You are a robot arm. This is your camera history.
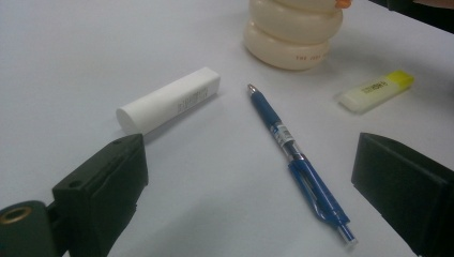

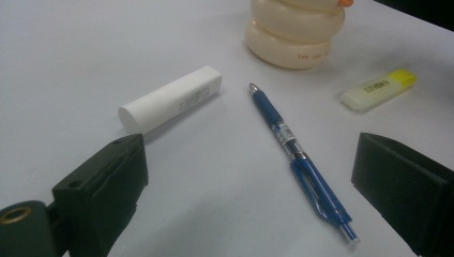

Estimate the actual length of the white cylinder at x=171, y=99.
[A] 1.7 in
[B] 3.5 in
[B]
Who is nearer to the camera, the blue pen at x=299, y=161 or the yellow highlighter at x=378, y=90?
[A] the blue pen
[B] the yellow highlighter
[A]
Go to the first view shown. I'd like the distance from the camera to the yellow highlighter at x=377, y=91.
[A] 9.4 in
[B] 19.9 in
[A]
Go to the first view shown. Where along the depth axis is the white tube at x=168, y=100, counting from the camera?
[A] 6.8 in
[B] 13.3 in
[A]
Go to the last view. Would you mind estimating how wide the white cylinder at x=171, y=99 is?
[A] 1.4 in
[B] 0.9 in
[B]
